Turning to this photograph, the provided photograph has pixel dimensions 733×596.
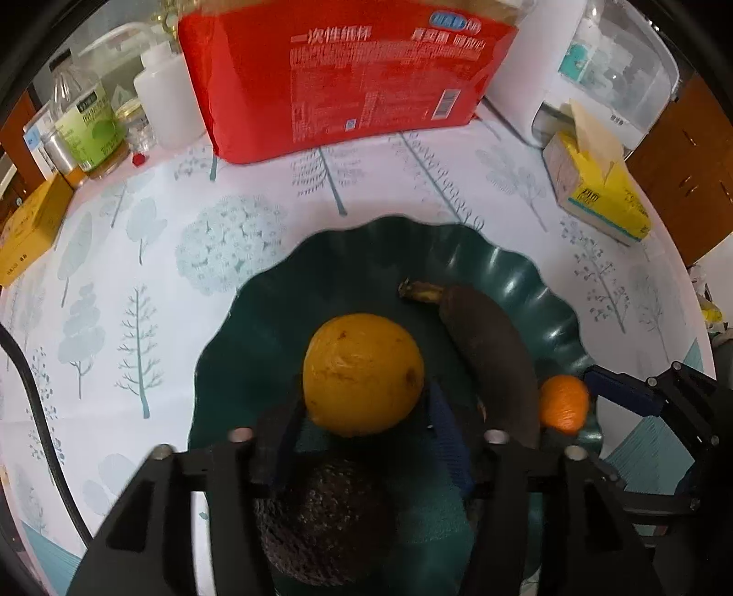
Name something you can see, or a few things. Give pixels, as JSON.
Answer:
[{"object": "green-labelled bottle", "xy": [92, 129]}]

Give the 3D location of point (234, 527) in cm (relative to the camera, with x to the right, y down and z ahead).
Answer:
(-2.9, 4.8, 4.3)

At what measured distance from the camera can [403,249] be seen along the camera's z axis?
6.53 inches

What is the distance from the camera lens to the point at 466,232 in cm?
16.4

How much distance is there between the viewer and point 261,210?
19.2cm

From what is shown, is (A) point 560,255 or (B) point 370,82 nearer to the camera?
(B) point 370,82

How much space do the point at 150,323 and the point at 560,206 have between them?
37.5 centimetres

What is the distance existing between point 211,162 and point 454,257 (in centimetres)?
23.1

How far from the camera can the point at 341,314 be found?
0.518 feet

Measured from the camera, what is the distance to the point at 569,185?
0.207 meters

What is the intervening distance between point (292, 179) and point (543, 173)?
0.272 metres

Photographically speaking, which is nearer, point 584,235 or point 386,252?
point 386,252

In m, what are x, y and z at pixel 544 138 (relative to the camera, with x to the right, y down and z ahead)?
(0.222, -0.213, 0.248)

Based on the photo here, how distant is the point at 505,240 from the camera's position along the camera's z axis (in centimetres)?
20.1

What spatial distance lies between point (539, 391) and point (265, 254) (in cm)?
19.1

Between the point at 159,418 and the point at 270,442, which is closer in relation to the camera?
the point at 270,442

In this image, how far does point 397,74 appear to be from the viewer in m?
0.164

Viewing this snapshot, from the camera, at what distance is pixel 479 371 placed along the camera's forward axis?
0.133 metres
